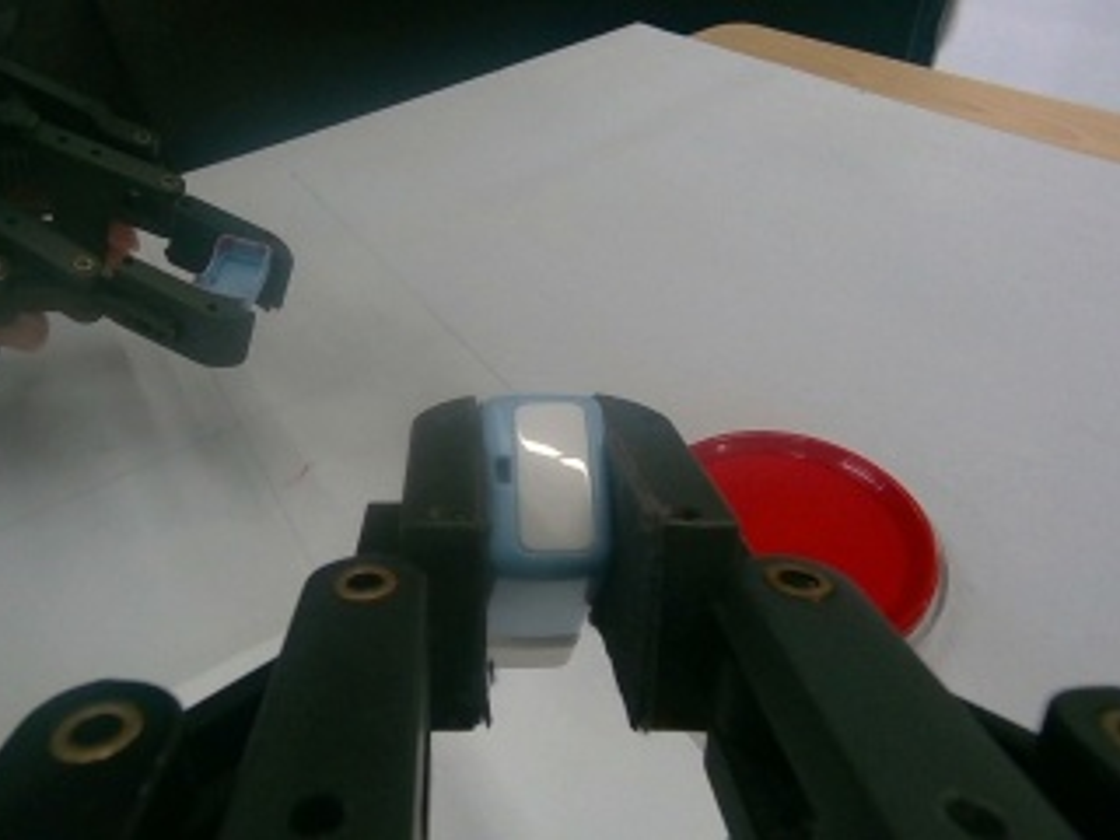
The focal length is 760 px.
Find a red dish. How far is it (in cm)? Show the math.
Position in the image: (831, 516)
Endpoints: (697, 442), (938, 577)
Span in the image = sqrt((938 - 697)^2 + (577 - 442)^2) = 276 px
Actual span ≈ 7.0 cm
Distance = focal length * actual span / span in the image = 760 * 7.0 / 276 = 19.3 cm
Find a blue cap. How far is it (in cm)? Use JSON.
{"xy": [239, 267], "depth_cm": 22.7}
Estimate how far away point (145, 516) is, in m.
0.26
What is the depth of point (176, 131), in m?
1.07
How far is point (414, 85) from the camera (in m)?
1.11
